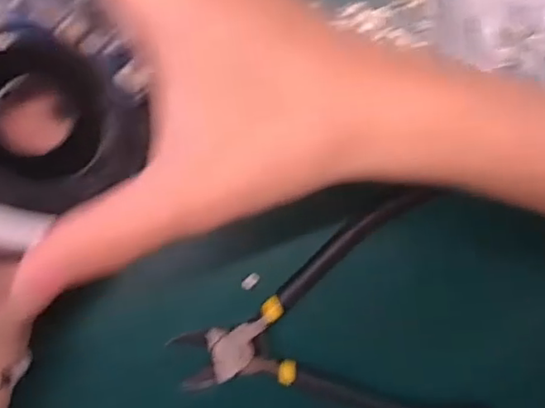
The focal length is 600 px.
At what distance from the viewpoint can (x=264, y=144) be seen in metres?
0.158

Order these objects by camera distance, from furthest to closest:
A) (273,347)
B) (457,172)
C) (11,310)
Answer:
(273,347), (11,310), (457,172)

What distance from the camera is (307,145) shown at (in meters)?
0.161

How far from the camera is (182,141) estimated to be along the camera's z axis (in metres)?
0.156

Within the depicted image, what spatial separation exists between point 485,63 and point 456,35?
1.8 centimetres

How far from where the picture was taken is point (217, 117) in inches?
6.13

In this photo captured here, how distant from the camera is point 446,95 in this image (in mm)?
186

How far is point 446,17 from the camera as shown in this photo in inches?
10.65

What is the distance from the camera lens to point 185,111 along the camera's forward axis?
15.5 centimetres

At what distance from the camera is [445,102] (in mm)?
185

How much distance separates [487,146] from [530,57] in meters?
0.101

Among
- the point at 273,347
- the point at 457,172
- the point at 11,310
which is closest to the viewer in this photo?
the point at 457,172

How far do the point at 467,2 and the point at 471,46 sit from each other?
19mm

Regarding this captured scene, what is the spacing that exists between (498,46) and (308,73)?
0.147 metres

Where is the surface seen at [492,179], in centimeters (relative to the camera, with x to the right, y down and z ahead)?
(7.3, -0.8, 19.3)

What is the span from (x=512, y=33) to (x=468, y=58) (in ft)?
0.070

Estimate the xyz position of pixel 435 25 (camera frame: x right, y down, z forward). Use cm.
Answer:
(7.4, -8.0, 27.2)

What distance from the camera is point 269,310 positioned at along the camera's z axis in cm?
27.5

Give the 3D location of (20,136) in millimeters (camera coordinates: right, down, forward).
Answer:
(-95, -25, 240)

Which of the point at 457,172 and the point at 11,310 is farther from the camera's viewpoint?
the point at 11,310

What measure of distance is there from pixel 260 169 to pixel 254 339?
0.456ft

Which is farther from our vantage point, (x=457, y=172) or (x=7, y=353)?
(x=7, y=353)
